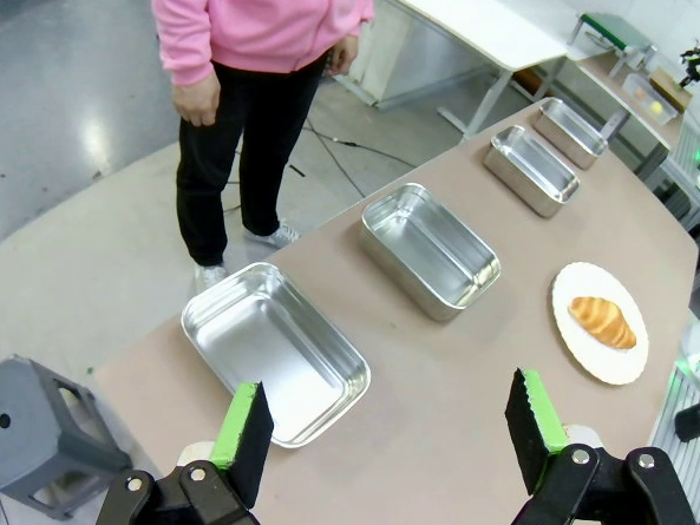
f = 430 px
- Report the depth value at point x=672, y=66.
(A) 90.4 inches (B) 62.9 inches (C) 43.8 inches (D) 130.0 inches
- A
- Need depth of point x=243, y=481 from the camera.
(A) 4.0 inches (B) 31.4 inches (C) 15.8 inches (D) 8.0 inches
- A
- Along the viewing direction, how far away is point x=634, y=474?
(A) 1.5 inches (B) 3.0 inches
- B
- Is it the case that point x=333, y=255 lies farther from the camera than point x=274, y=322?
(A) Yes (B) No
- A
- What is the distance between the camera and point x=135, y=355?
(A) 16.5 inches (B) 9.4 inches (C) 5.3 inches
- A
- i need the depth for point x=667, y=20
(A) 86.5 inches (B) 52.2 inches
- A
